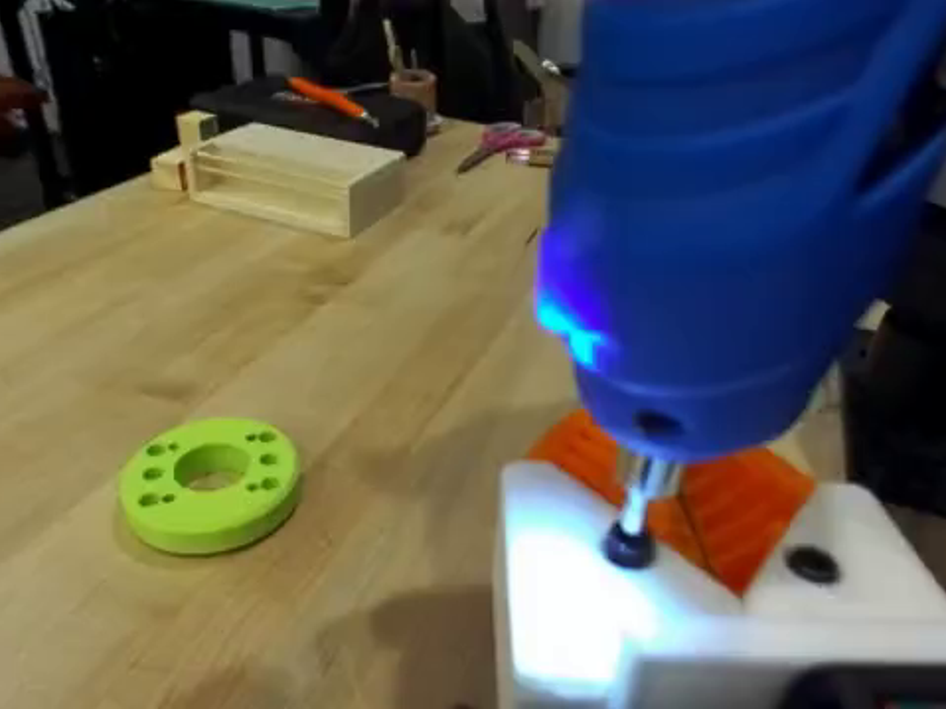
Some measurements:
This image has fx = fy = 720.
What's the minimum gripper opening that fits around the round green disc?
8.7 cm

